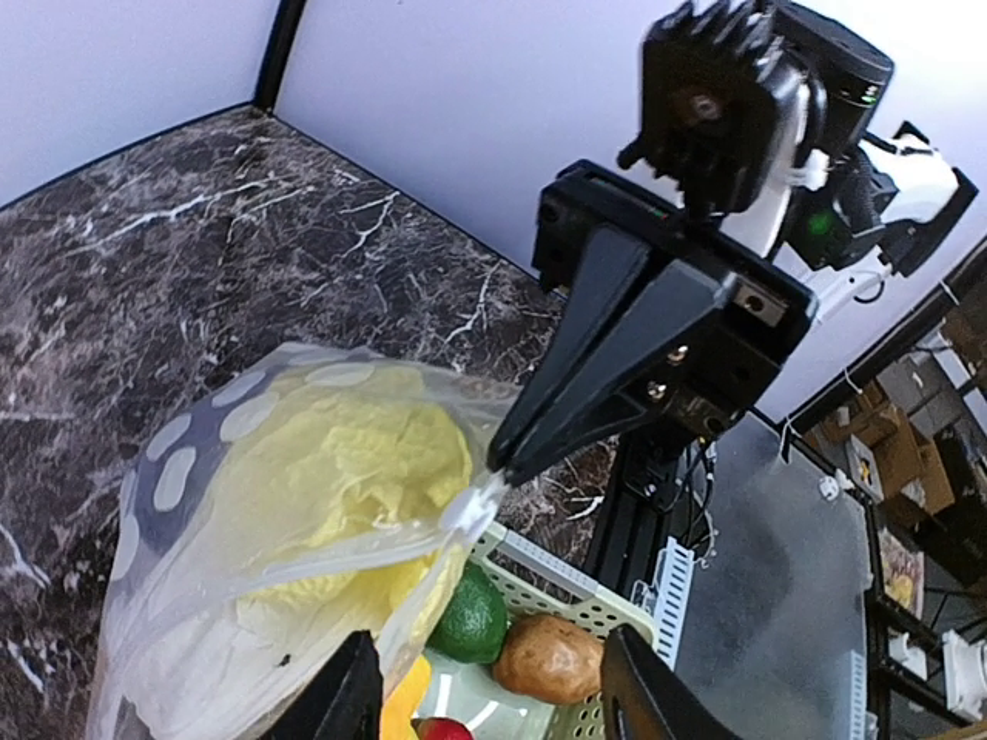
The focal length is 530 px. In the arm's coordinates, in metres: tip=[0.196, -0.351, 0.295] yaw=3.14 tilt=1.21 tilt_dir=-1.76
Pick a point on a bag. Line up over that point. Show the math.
Bag: at (306, 509)
Going straight down, the gripper lands at: (302, 721)
Gap right in the picture ≈ -0.035 m
Gap up in the picture ≈ 0.051 m
Picture right, in the arm's axes = (cos(yaw), sin(yaw)) = (cos(3.14), sin(3.14)) = (-1.000, 0.002)
Picture up, in the arm's axes = (-sin(yaw), cos(yaw)) = (-0.002, -1.000)
Move = gap right × picture right + gap up × picture up = -0.035 × (-1.000, 0.002) + 0.051 × (-0.002, -1.000) = (0.035, -0.051) m
Goal = tip + move = (0.196, -0.351) + (0.035, -0.051) = (0.231, -0.402) m
Distance to move = √(0.035² + (-0.051)²) = 0.062 m
Lined up before moving (within 0.02 m)? 0.062 ≥ 0.02, so no
